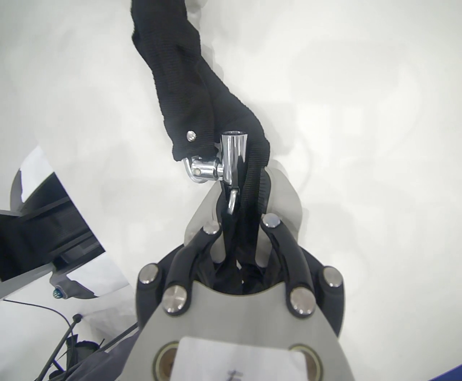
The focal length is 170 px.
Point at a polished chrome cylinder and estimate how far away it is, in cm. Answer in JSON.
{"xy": [233, 142], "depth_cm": 10.5}
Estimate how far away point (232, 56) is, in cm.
12.8
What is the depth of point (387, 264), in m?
0.137
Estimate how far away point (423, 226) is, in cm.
12.8
